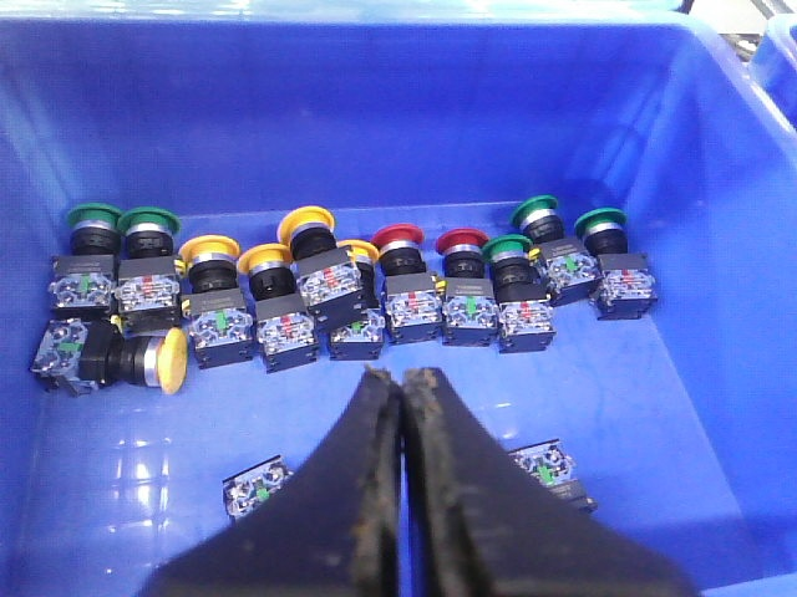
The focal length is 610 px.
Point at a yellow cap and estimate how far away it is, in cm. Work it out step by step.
Position in the image: (308, 214)
Edge pixels: (277, 231), (331, 214)
Apparent size = sqrt((331 - 277)^2 + (231 - 214)^2) = 57 px
Physical size ≈ 3.6 cm
Distance = focal length * physical size / apparent size = 610 * 3.6 / 57 = 38.5 cm
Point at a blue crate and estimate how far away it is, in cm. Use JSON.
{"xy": [231, 124], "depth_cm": 38.2}
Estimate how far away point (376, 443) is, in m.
0.084
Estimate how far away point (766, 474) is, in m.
0.344
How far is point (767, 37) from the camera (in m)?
0.412
